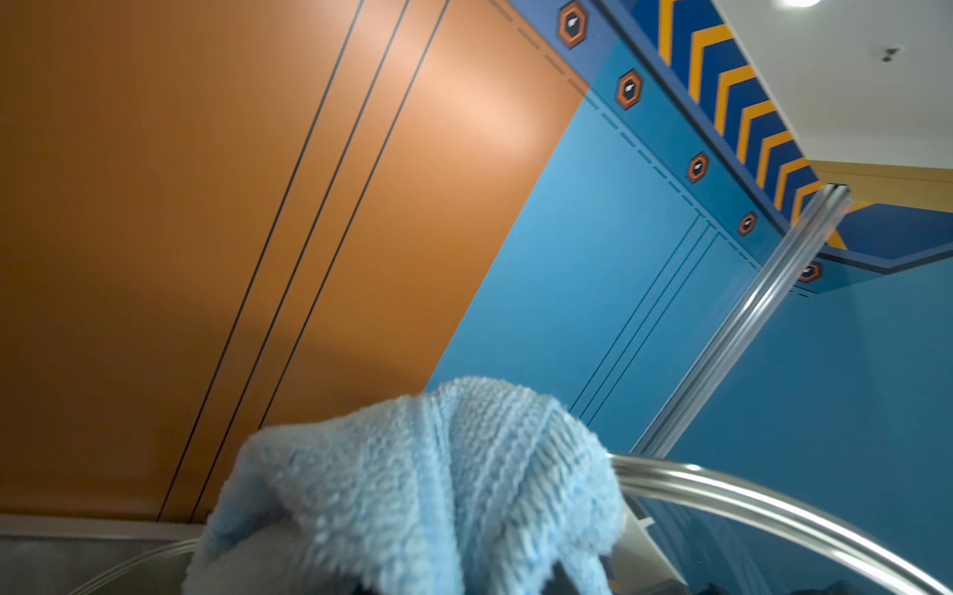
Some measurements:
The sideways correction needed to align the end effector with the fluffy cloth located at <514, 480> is 1.0 cm right.
